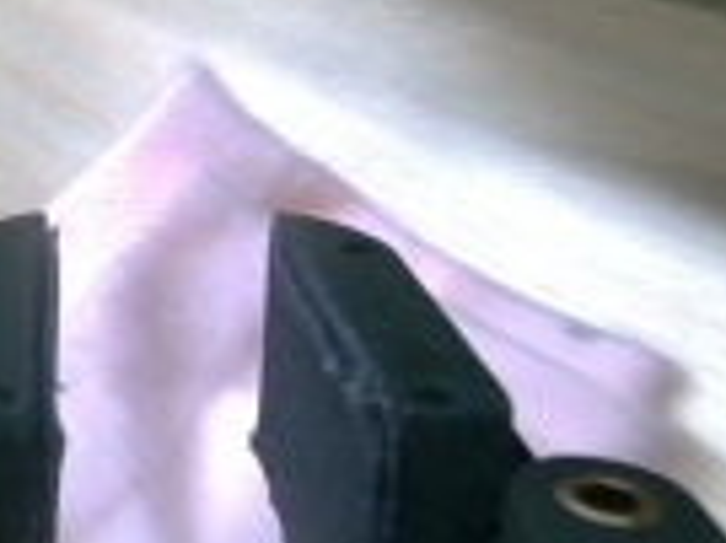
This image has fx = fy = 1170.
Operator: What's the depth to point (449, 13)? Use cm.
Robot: 16.4 centimeters.
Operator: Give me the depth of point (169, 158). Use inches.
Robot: Point (169, 158) sits about 6.6 inches away.
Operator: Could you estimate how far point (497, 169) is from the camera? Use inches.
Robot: It's roughly 6.1 inches from the lens.
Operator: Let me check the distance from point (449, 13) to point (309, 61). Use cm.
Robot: Approximately 2.0 centimeters.
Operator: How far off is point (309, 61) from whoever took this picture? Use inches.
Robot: About 6.7 inches.
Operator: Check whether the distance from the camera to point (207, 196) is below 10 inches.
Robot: Yes.
